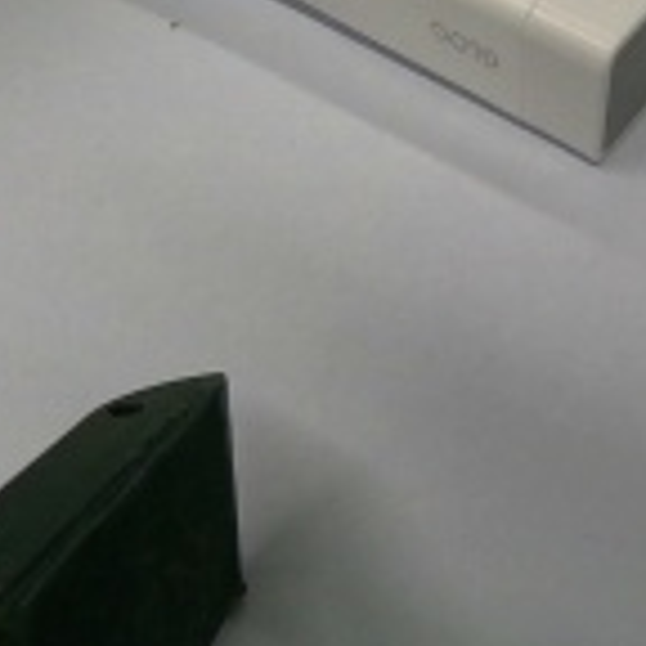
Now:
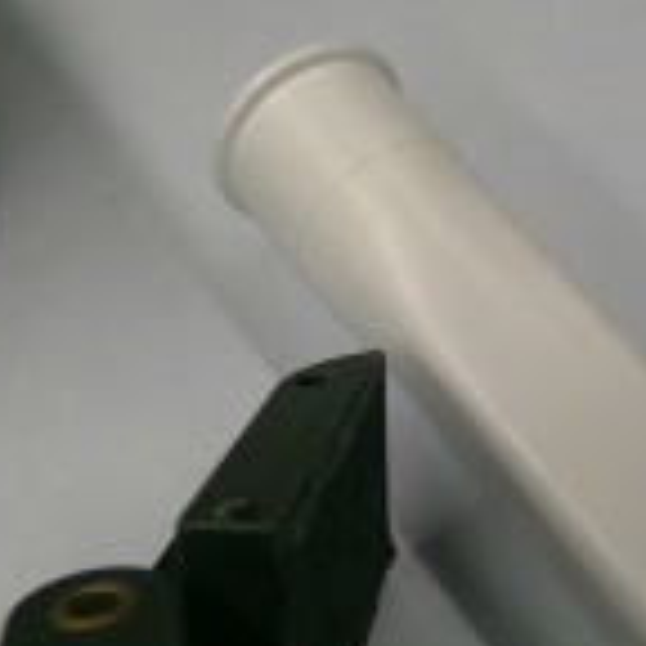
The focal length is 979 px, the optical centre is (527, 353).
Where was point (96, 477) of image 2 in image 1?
[30, 121]
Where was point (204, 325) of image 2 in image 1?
[85, 1]
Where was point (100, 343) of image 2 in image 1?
out of view
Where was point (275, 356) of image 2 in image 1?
[157, 7]
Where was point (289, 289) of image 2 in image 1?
out of view
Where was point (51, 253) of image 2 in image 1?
out of view
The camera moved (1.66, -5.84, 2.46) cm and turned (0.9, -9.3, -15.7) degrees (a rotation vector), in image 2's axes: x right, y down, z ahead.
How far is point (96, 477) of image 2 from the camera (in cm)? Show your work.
Match in image 1: (30, 121)
Lens distortion: small
Without the rotation = (30, 121) rotated by (-0.9, 9.3, 15.7) degrees = (288, 53)
Disparity in y = 53 − 477 = -424 px
Pixels from centre = 53 − 353 = -300 px
Depth = (focal length × move down − pixels from centre × move ahead) ÷ disparity = (979 × (-5.84) − (-300) × 2.46) ÷ (-424) = (-5717.36 − (-738)) ÷ (-424) = -4979.36 ÷ (-424) = 11.7 cm
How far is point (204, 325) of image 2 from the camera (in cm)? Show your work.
Match in image 1: (85, 1)
Lens distortion: small
Without the rotation = (85, 1) rotated by (-0.9, 9.3, 15.7) degrees = (366, -45)
Disparity in y = -45 − 325 = -370 px
Pixels from centre = -45 − 353 = -398 px
Depth = (focal length × move down − pixels from centre × move ahead) ÷ disparity = (979 × (-5.84) − (-398) × 2.46) ÷ (-370) = (-5717.36 − (-979.08)) ÷ (-370) = -4738.28 ÷ (-370) = 12.8 cm
